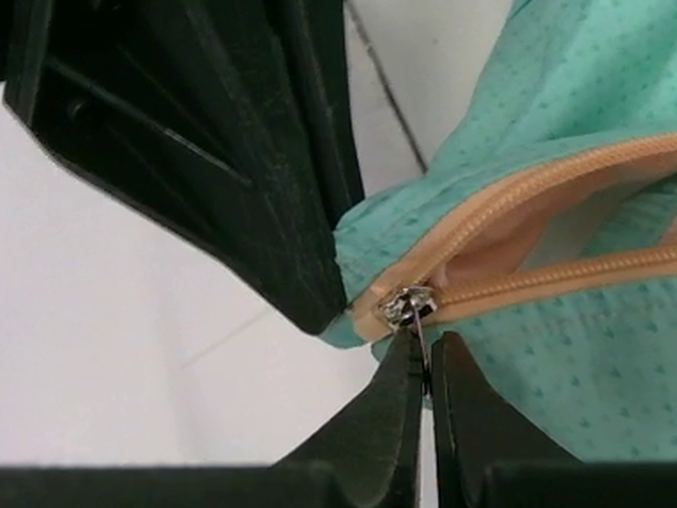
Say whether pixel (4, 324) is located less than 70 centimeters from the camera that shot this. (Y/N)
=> Y
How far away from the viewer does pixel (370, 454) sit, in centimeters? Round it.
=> Roughly 9 centimeters.
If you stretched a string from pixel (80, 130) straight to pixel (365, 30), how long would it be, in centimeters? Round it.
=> It's about 18 centimeters.
